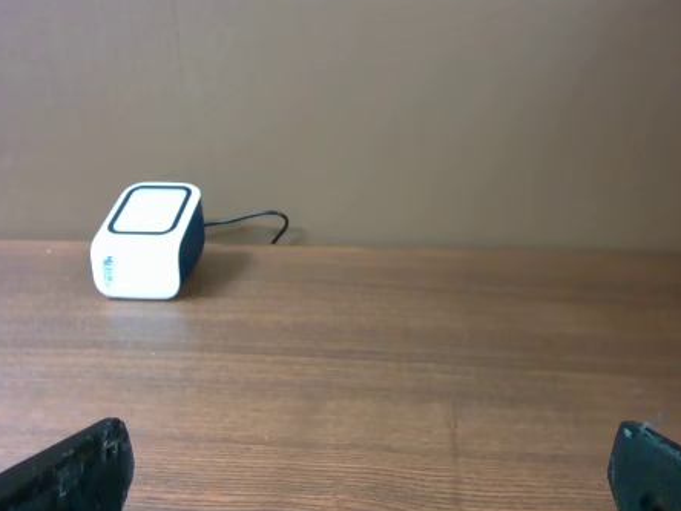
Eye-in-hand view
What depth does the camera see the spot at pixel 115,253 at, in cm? 49.8
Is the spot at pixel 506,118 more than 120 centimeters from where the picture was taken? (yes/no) no
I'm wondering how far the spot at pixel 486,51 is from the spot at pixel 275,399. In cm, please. 42.6
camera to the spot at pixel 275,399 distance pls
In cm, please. 37.6
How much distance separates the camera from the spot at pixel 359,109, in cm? 57.6
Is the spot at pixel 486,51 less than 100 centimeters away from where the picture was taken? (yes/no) yes
